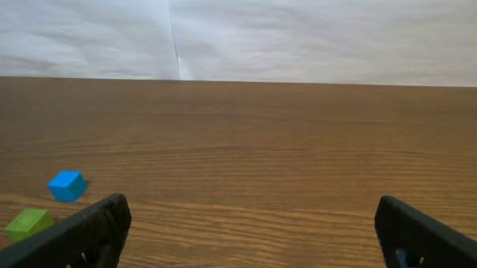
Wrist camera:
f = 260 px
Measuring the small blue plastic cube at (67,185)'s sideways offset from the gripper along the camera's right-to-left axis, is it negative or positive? Positive
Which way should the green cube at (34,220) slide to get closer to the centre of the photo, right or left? Right
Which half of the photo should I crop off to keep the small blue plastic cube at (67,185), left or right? Right
